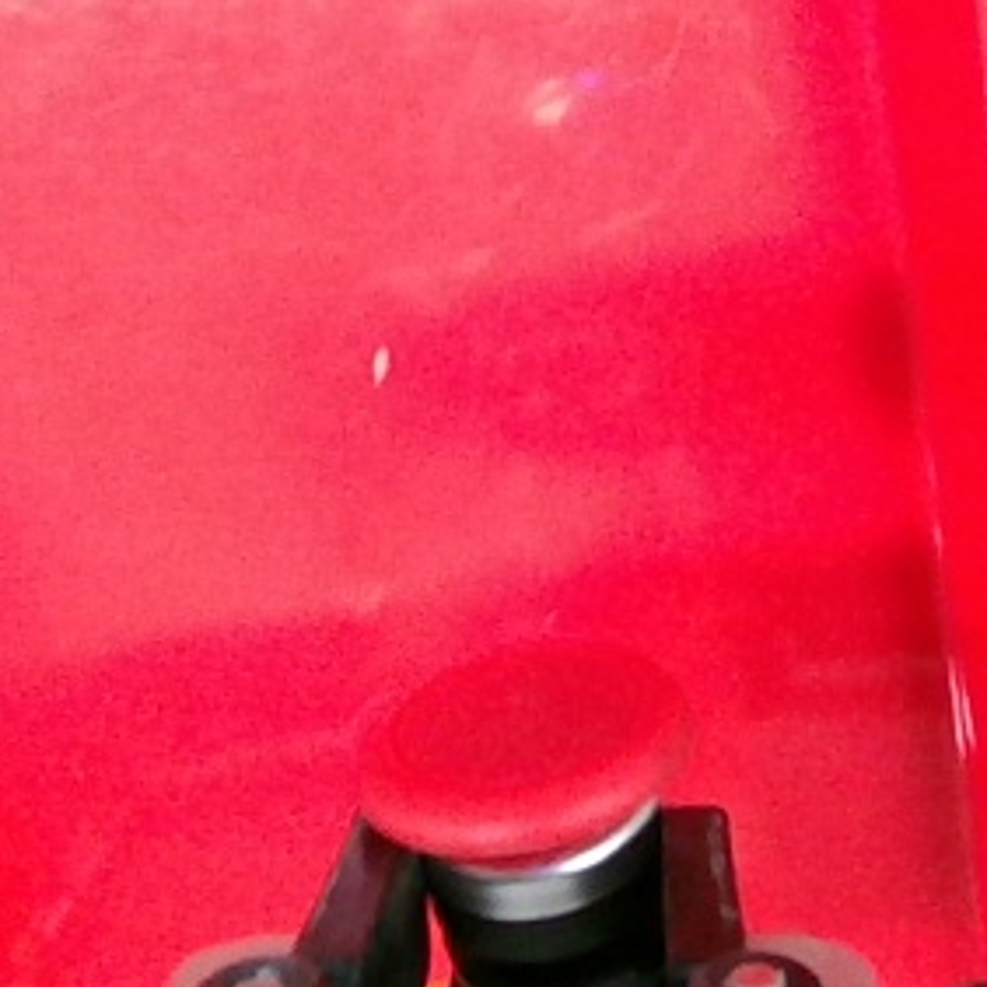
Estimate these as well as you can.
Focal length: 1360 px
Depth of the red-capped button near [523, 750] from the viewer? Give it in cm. 14.3 cm
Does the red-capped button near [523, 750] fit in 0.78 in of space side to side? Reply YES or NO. NO
